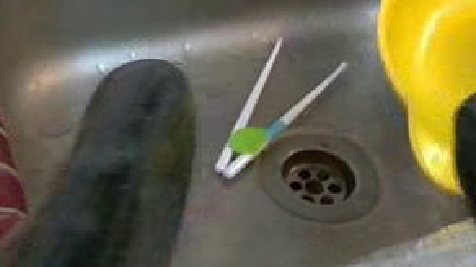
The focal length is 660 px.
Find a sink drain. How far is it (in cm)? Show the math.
Position in the image: (317, 173)
Endpoints: (263, 176), (377, 176)
Size in pixels = 377 - 263 = 114 px
Physical size ≈ 7.8 cm
Distance = focal length · physical size / size in pixels = 660 · 7.8 / 114 = 45.2 cm
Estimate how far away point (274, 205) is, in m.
0.415
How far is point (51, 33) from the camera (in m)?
0.412
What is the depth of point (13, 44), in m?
0.382
